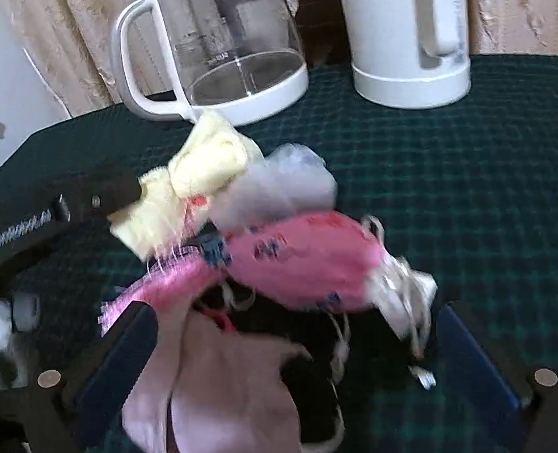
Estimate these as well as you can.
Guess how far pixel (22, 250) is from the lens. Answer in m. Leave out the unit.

0.123

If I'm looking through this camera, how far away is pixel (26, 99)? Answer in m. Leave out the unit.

0.634

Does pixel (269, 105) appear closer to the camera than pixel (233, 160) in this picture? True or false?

false

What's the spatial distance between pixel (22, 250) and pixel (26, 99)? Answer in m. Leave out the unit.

0.772

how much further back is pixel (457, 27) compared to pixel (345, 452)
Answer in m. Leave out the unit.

0.079

